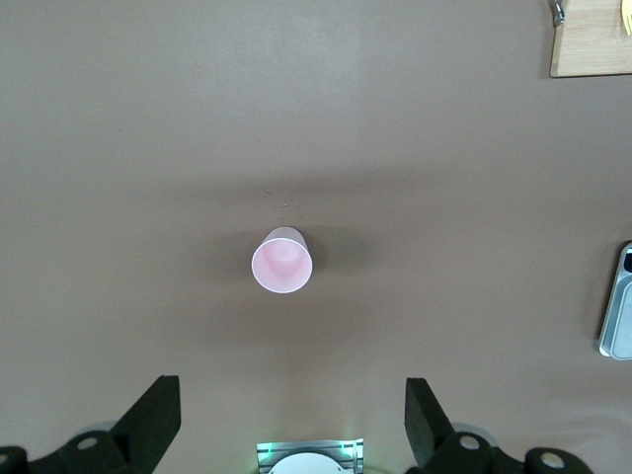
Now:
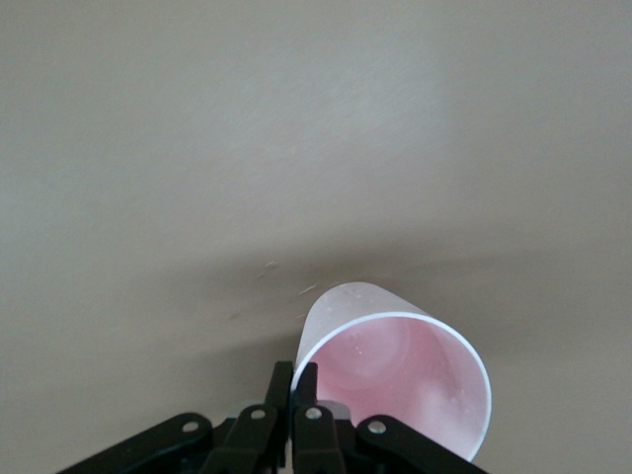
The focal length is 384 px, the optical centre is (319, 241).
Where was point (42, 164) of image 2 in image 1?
[167, 128]
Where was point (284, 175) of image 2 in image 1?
[280, 152]
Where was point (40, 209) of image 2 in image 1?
[163, 150]
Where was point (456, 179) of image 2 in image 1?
[358, 166]
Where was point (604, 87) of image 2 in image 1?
[429, 135]
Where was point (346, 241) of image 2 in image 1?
[304, 186]
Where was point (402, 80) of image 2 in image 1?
[340, 117]
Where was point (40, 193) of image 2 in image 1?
[164, 142]
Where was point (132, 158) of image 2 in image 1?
[210, 133]
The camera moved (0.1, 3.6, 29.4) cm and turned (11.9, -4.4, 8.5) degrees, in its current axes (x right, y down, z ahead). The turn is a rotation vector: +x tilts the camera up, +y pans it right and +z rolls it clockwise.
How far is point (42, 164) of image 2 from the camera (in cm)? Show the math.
Match in image 1: (167, 128)
Lens distortion: small
Corrected for the turn = (167, 128) rotated by (-11.9, 4.4, -8.5) degrees = (196, 232)
Disparity in x = 196 - 42 = 154 px
Pixels from centre = 196 - 319 = -123 px
Depth = (focal length * move right - pixels from centre * move ahead) / disparity = (384 * 0.1 - (-123) * 29.4) / 154 = (38.4 - (-3616.2)) / 154 = 3654.6 / 154 = 23.7 cm
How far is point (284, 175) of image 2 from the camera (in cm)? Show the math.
Match in image 1: (280, 152)
Lens distortion: small
Corrected for the turn = (280, 152) rotated by (-11.9, 4.4, -8.5) degrees = (304, 238)
Disparity in y = 238 - 175 = 63 px
Pixels from centre = 238 - 241 = -3 px
Depth = (focal length * move down - pixels from centre * move ahead) / disparity = (384 * 3.6 - (-3) * 29.4) / 63 = (1382.4 - (-88.2)) / 63 = 1470.6 / 63 = 23.3 cm
